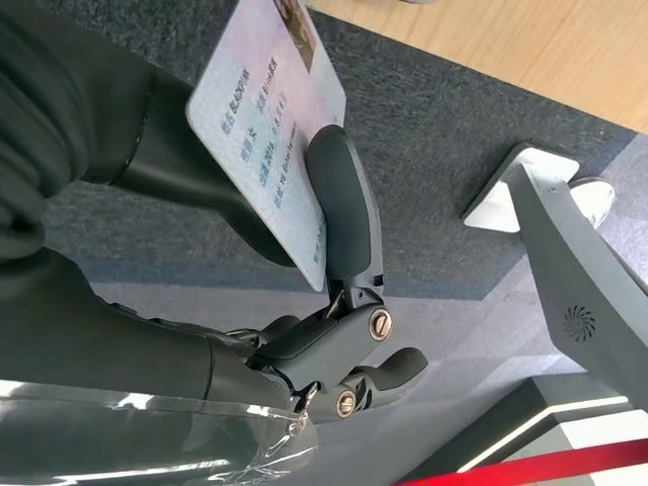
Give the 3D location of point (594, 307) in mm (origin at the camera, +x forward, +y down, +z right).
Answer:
(1035, 159, 671)

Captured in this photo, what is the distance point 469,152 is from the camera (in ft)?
4.135

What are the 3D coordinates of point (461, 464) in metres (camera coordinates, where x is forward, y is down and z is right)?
(3.265, 1.708, 1.059)

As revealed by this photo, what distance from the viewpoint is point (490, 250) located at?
65.19 inches

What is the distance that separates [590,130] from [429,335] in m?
1.117

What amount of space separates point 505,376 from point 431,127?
6.939 feet

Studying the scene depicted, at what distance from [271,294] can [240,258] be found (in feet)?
0.730

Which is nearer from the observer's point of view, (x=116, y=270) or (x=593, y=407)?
(x=116, y=270)

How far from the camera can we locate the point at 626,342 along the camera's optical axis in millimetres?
959

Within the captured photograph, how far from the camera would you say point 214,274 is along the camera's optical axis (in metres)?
1.393

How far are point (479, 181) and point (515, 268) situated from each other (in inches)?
24.21

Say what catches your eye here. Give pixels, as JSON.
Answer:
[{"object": "ID card", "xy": [270, 123]}]

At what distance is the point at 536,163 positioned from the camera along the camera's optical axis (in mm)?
1314

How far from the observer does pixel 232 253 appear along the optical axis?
4.413ft

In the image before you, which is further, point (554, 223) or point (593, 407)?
point (593, 407)

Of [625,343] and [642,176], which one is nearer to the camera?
[625,343]

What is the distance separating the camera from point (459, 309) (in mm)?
1919

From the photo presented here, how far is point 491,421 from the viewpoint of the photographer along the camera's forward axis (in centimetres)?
307.2
